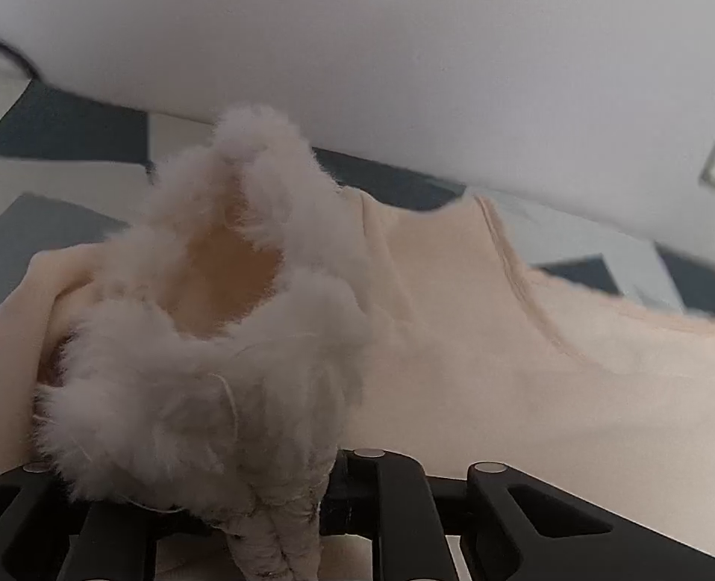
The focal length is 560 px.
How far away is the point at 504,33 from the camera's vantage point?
0.306m

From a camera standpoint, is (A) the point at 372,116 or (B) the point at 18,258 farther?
(A) the point at 372,116

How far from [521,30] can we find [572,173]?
10.6cm

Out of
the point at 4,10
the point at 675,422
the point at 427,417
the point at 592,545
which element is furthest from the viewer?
the point at 4,10

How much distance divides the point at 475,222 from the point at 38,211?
0.709 ft

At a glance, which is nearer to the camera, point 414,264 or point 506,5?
point 414,264

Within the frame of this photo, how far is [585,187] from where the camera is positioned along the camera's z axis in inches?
14.50

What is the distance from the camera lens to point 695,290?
0.350m

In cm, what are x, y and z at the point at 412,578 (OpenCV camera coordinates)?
(0.8, 3.6, 6.5)

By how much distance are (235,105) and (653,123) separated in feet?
0.930

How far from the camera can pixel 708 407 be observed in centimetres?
25.3

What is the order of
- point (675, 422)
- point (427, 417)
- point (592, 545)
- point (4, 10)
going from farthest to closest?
point (4, 10), point (675, 422), point (427, 417), point (592, 545)

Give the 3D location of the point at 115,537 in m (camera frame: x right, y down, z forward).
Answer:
(-0.033, 0.035, 0.068)

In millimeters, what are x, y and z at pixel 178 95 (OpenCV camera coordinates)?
(-111, -126, 330)

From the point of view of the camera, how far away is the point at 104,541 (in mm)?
66

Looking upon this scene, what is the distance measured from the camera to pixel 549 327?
252 millimetres

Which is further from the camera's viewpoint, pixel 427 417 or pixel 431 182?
pixel 431 182

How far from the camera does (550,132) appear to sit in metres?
0.345

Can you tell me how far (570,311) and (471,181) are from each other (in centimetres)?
13.0

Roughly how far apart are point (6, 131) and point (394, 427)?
0.931 feet

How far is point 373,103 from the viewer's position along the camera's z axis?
33.6 cm

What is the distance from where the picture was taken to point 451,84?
0.327 meters

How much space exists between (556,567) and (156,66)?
1.130ft
